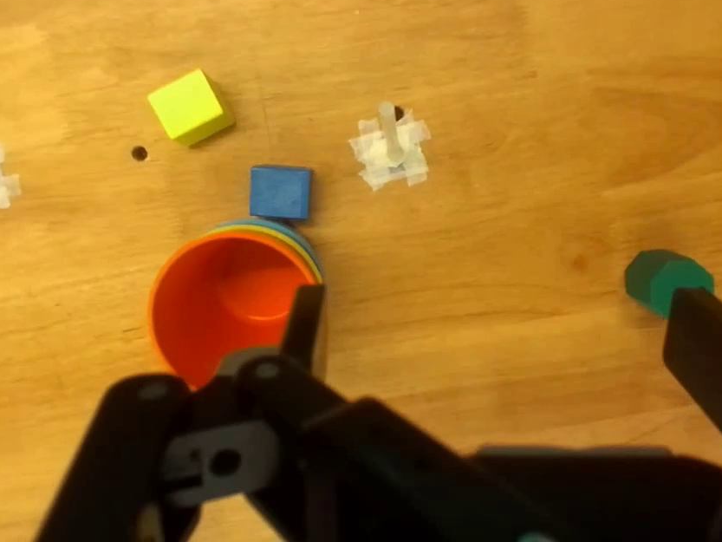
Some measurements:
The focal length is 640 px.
- If a card slides sideways across the lens and the green block at (663, 271) is still visible after the orange cup is hidden, which side did the card come from, right or left?
A. right
B. left
- B
- If I'm looking into the lens and want the blue block at (278, 183) moved next to the green block at (663, 271), do I move it to my right or left?
A. left
B. right
- A
- In standard image coordinates, is the x value of the yellow block at (193, 114) less than half the image width?
A. no
B. yes
- B
- Would the orange cup have to move leftward in the picture to reach its centre?
A. no
B. yes
- A
- Does moving the yellow block at (193, 114) to the image centre require increasing its x-coordinate?
A. no
B. yes
- B
